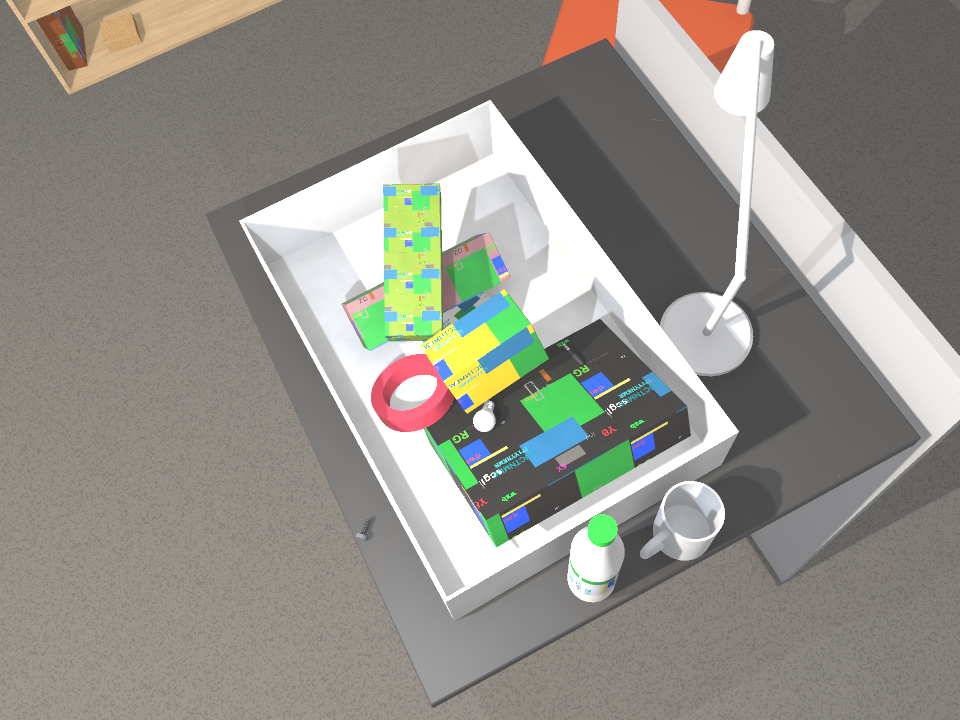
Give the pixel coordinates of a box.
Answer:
(485, 351)

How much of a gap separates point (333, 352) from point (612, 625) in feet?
3.367

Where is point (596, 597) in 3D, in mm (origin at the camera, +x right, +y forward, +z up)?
(141, 1121, -287)

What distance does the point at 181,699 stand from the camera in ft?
6.514

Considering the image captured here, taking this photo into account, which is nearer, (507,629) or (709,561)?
(507,629)

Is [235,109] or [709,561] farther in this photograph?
[235,109]

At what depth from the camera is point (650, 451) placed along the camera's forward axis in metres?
1.133

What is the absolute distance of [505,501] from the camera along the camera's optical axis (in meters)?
1.079

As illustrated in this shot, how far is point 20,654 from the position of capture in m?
2.047

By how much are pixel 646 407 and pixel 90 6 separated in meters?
2.483

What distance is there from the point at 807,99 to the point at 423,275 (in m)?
1.815

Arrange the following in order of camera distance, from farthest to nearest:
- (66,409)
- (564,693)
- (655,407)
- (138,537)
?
(66,409), (138,537), (564,693), (655,407)

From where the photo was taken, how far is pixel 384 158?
52.18 inches

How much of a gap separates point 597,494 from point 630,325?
234 millimetres

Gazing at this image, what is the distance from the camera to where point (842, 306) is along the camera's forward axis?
4.256 ft

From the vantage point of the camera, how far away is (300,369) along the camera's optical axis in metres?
1.310

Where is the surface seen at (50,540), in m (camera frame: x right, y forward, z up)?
(-1.000, 2.156, -0.420)

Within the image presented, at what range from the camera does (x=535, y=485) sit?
1085 mm
